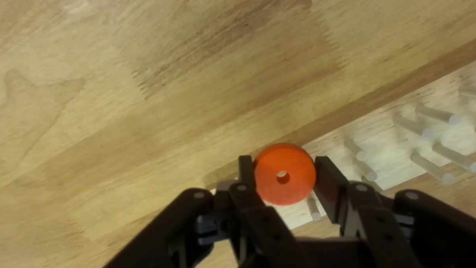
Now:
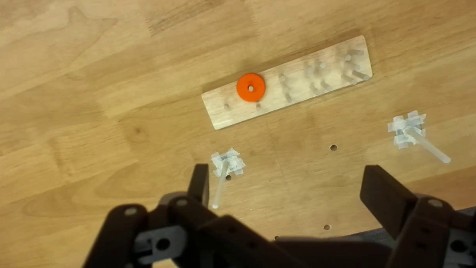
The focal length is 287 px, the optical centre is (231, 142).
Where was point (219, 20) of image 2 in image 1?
[264, 53]
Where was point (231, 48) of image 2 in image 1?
[293, 98]
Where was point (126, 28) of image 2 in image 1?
[101, 92]
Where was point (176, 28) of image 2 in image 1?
[187, 79]
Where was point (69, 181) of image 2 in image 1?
out of view
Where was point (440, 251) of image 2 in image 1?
on the gripper
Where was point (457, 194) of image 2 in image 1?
out of view
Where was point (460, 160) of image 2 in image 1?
out of view
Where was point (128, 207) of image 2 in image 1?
on the gripper
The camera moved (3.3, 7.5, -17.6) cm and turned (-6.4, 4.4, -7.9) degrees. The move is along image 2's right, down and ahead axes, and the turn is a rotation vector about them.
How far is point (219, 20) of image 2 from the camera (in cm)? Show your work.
Match in image 1: (264, 53)
Lens distortion: small
With the camera's turn undone = (264, 53) rotated by (6.4, -4.4, 7.9) degrees = (257, 22)
Shift in x = 257 - 219 = 38 px
Pixels from centre = 257 - 231 = 26 px
Depth = (focal length * move right - pixels from centre * move ahead) / shift = (287 * 3.3 - 26 * (-17.6)) / 38 = (947.1 - (-457.6)) / 38 = 1404.7 / 38 = 37.0 cm
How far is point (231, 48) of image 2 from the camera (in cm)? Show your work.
Match in image 1: (293, 98)
Lens distortion: small
With the camera's turn undone = (293, 98) rotated by (6.4, -4.4, 7.9) degrees = (279, 73)
Shift in x = 279 - 231 = 48 px
Pixels from centre = 279 - 231 = 48 px
Depth = (focal length * move right - pixels from centre * move ahead) / shift = (287 * 3.3 - 48 * (-17.6)) / 48 = (947.1 - (-844.8)) / 48 = 1791.9 / 48 = 37.3 cm
